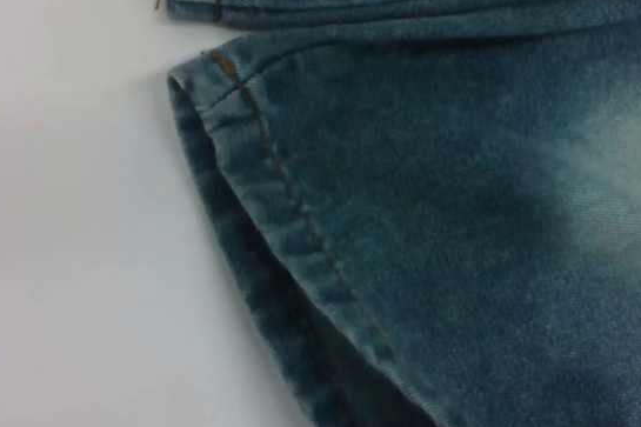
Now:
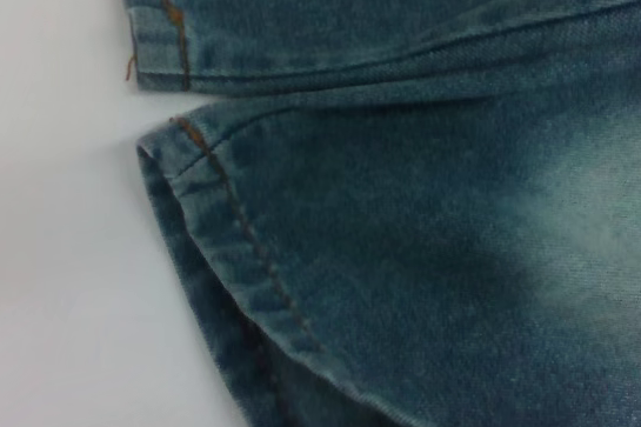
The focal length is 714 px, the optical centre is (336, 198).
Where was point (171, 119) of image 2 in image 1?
[202, 51]
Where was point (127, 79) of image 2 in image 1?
[156, 8]
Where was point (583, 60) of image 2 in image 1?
[630, 0]
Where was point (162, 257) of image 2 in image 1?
[190, 193]
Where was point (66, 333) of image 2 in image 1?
[90, 267]
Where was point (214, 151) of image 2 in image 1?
[247, 84]
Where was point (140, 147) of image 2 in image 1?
[171, 78]
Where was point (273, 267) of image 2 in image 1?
[305, 208]
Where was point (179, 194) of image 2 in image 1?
[210, 128]
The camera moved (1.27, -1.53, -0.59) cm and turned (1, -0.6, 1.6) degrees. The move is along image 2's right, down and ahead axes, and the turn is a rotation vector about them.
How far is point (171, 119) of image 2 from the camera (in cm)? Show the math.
In image 1: (202, 51)
Lens distortion: small
Without the rotation = (202, 51) rotated by (-1, 0.6, -1.6) degrees = (206, 68)
Parallax in y = 68 - 119 = -51 px
Pixels from centre = 68 - 198 = -130 px
Depth = (focal length × move down - pixels from centre × move ahead) / parallax = (714 × (-1.53) - (-130) × (-0.59)) / (-51) = (-1092.42 - 76.7) / (-51) = -1169.12 / (-51) = 22.9 cm
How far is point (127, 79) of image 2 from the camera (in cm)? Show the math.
In image 1: (156, 8)
Lens distortion: small
Without the rotation = (156, 8) rotated by (-1, 0.6, -1.6) degrees = (160, 27)
Parallax in y = 27 - 79 = -52 px
Pixels from centre = 27 - 198 = -171 px
Depth = (focal length × move down - pixels from centre × move ahead) / parallax = (714 × (-1.53) - (-171) × (-0.59)) / (-52) = (-1092.42 - 100.89) / (-52) = -1193.31 / (-52) = 22.9 cm
